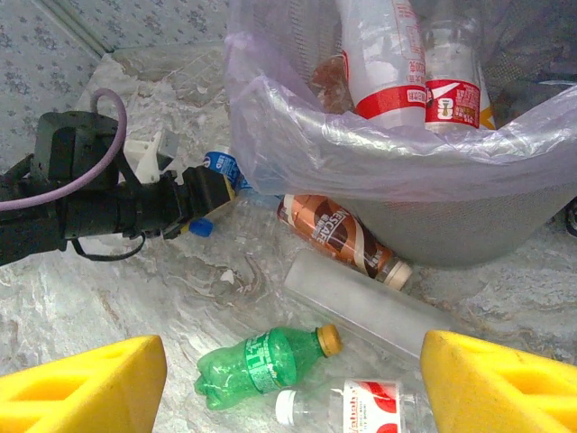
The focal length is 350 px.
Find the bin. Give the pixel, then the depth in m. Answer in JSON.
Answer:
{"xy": [505, 207], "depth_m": 0.222}

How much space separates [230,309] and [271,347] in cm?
11.5

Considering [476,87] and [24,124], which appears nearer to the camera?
[476,87]

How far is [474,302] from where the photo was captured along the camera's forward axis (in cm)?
36.0

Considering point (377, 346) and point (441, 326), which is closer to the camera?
point (441, 326)

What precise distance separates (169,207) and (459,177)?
33.6 cm

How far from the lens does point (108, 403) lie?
67 mm

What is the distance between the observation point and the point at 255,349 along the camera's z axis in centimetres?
36.0

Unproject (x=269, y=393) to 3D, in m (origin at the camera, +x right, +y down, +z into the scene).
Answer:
(-0.023, 0.201, 0.398)

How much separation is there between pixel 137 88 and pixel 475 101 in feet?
2.162

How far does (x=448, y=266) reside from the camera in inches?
14.69

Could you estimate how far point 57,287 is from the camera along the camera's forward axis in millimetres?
579

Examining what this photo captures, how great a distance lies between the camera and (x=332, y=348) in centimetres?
35.4

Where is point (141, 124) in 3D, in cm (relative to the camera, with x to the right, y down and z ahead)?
(-27.8, -17.3, 66.0)

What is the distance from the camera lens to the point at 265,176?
203 mm

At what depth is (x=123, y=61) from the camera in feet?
2.515

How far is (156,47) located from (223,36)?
16.8 cm

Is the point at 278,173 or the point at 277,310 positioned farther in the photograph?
the point at 277,310
